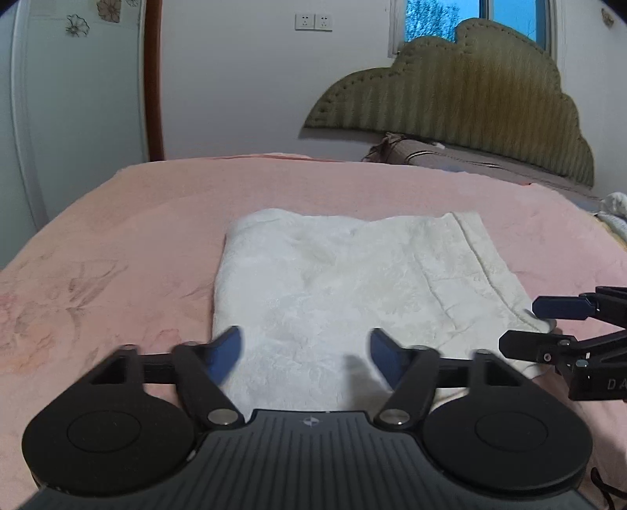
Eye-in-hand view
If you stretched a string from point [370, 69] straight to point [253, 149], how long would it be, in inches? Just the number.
26.7
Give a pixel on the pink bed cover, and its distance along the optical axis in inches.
[118, 235], 11.8 inches
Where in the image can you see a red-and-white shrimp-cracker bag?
Red-and-white shrimp-cracker bag not found.
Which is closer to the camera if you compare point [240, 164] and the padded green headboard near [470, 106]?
point [240, 164]
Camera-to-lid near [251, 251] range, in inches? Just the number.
Not found.
